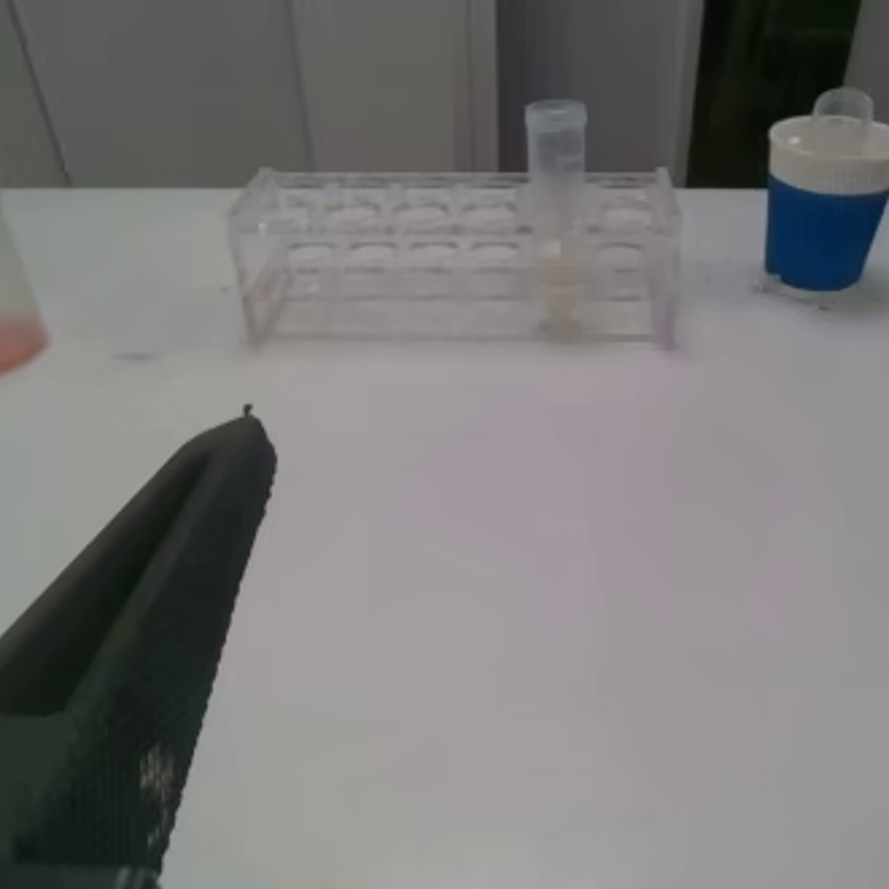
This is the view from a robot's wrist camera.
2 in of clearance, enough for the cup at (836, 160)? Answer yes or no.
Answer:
No.
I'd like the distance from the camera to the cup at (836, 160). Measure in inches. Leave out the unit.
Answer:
18.6
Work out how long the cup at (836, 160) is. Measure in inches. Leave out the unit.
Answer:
4.6
